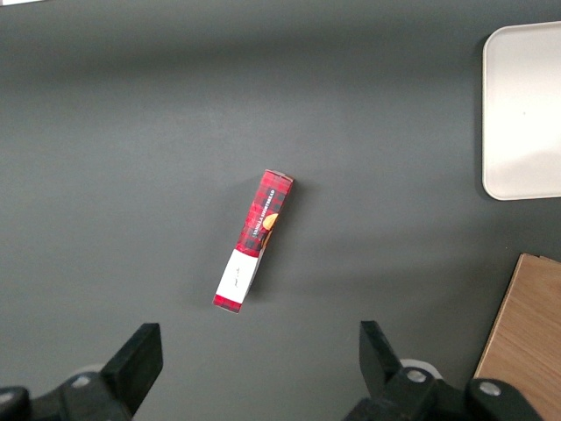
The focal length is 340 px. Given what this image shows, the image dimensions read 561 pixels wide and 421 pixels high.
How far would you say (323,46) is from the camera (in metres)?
0.512

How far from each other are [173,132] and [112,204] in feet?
0.513

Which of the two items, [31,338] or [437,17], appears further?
[31,338]

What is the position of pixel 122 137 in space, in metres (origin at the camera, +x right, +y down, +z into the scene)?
(-0.258, -0.125, 0.543)

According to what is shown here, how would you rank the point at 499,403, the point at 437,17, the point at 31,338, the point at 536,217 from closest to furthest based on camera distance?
the point at 499,403 → the point at 437,17 → the point at 536,217 → the point at 31,338

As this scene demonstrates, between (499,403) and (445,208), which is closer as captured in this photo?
(499,403)

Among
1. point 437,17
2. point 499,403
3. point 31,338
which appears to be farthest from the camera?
point 31,338

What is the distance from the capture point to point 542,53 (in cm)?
50.4

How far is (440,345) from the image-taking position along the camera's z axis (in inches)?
22.56

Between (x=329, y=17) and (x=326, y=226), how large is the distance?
318 millimetres

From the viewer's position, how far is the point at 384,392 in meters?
0.093

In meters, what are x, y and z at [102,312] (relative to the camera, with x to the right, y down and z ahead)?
(-0.313, 0.169, 0.585)

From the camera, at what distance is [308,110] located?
0.526 metres

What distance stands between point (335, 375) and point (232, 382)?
0.180 metres

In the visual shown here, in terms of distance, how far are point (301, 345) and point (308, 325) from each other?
0.037 metres

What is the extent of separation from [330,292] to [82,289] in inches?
16.58

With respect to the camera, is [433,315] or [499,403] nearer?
[499,403]

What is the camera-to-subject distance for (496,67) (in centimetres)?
50.8

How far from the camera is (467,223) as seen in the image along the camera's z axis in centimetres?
54.0

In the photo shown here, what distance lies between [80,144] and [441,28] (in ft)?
1.930

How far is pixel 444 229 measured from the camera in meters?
0.542

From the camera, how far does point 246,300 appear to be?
1.879 ft

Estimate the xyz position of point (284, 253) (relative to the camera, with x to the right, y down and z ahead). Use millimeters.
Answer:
(2, 62, 559)
